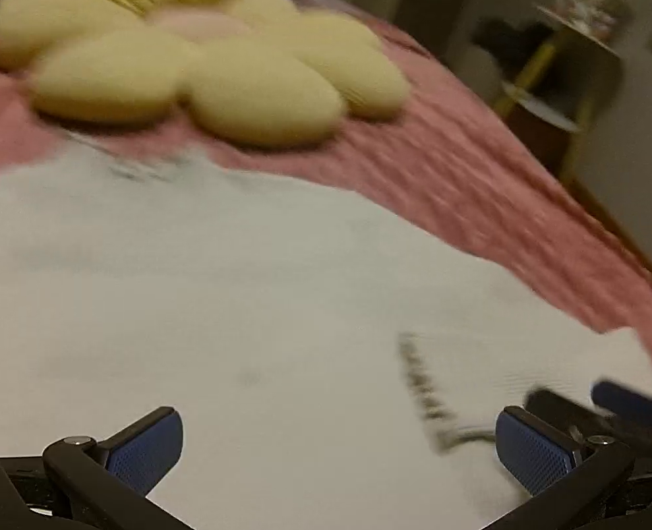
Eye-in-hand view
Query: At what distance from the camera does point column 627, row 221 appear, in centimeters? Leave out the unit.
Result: 176.2
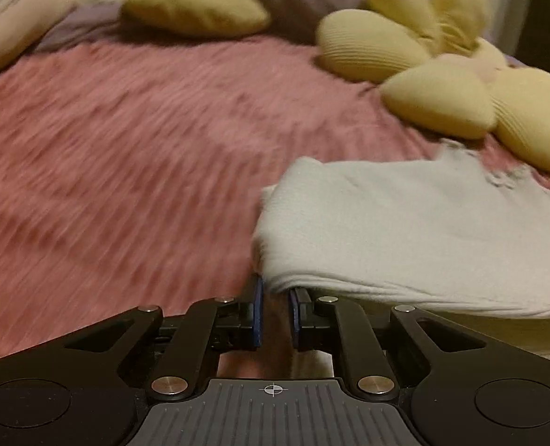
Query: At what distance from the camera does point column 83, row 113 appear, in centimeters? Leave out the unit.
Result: 34.7
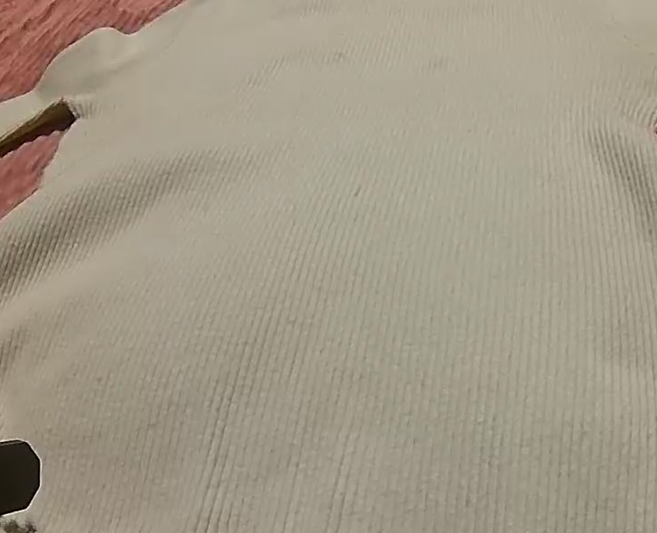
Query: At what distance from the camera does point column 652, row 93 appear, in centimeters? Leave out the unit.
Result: 36.4
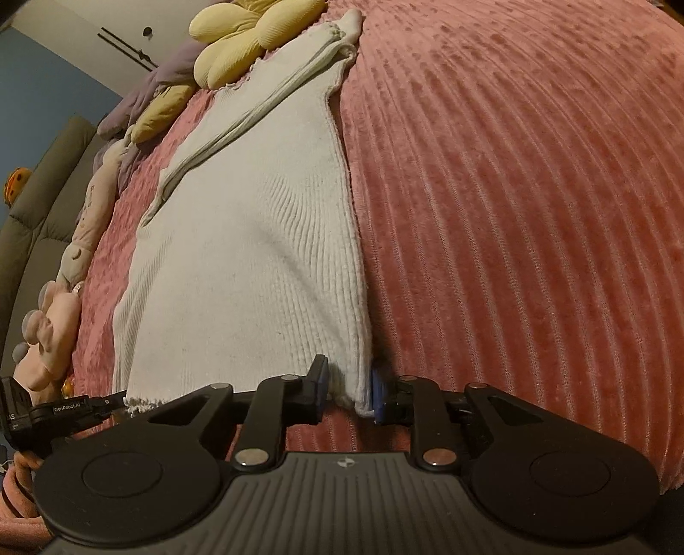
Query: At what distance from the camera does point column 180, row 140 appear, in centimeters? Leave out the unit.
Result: 61.8
